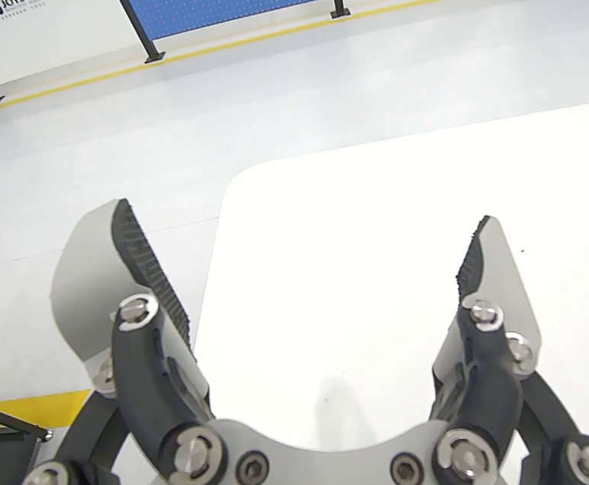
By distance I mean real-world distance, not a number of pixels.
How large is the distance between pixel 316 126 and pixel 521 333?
175.2 centimetres

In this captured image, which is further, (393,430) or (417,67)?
(417,67)

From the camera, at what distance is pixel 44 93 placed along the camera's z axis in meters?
2.848

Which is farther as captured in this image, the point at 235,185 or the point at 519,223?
the point at 235,185

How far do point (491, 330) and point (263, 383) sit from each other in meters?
0.221

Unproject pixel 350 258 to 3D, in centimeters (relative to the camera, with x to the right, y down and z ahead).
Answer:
(5.1, 1.5, 32.9)

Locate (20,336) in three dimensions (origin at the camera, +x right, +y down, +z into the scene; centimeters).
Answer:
(-102.6, 35.2, 142.6)

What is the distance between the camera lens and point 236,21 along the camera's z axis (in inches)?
101.54

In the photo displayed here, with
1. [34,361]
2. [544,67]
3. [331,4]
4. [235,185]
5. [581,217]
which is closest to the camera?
[581,217]

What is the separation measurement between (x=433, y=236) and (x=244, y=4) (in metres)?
2.782

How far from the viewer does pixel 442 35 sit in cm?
201.1

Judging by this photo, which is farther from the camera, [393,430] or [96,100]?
[96,100]

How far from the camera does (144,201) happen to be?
1710mm

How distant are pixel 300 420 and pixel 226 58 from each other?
265.9 cm

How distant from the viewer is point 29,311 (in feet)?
4.894

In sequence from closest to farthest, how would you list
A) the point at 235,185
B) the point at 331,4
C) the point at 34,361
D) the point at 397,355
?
the point at 397,355 → the point at 235,185 → the point at 34,361 → the point at 331,4

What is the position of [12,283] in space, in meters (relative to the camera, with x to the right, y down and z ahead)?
(-1.191, 0.174, 1.604)

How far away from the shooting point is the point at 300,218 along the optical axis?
0.374 meters

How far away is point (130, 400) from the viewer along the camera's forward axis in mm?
76

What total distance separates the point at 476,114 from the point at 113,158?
6.058ft

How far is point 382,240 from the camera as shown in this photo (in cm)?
33.2

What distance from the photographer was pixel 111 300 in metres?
0.095

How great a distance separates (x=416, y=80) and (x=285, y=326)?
1.837 m
